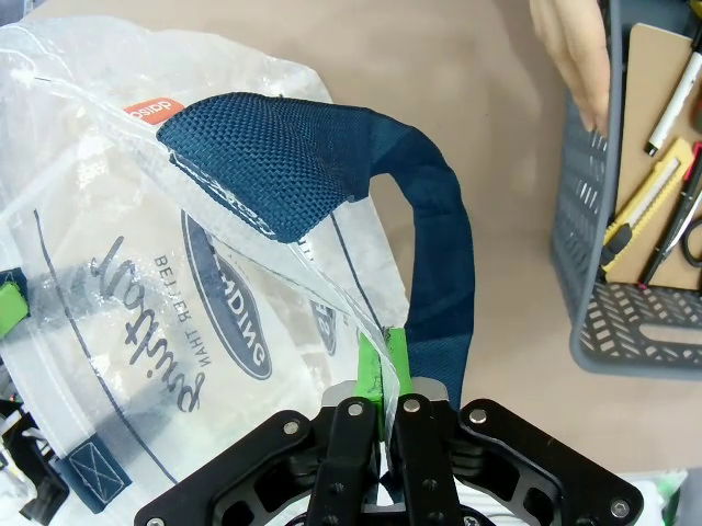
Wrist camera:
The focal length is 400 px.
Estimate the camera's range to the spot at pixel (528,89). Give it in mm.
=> Estimated at 261 mm.
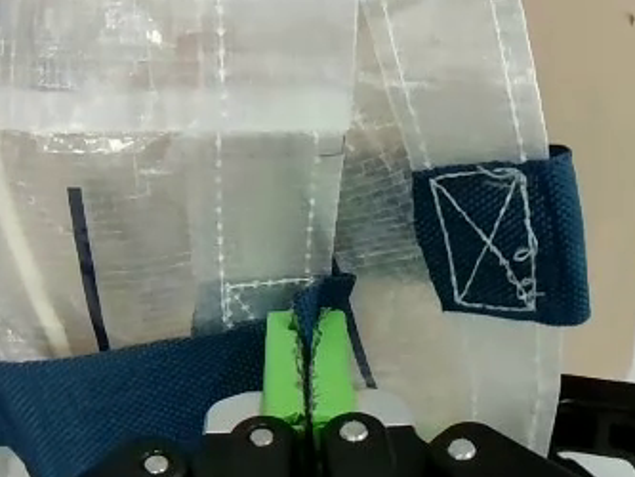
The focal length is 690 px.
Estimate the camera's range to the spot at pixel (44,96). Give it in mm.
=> Estimated at 158 mm.
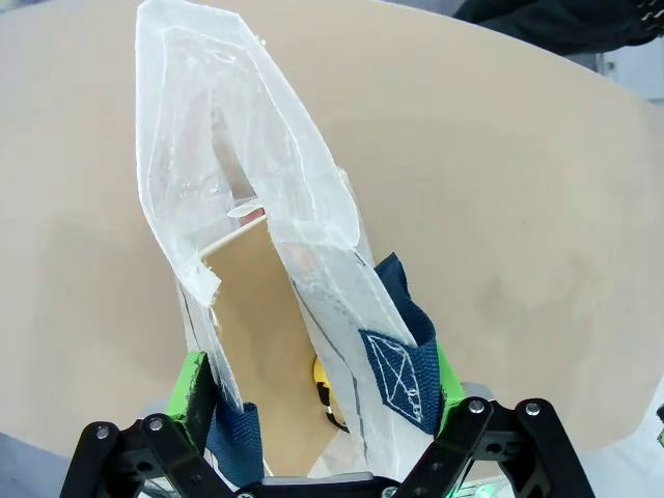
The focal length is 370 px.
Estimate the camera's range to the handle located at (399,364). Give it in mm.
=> Estimated at 112 mm.
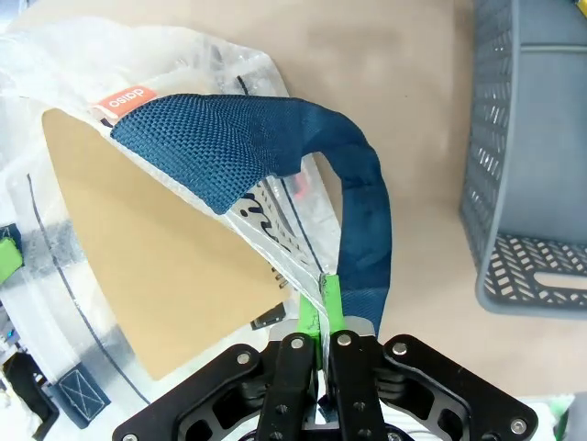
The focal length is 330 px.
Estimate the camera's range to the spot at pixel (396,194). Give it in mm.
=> Estimated at 311 mm.
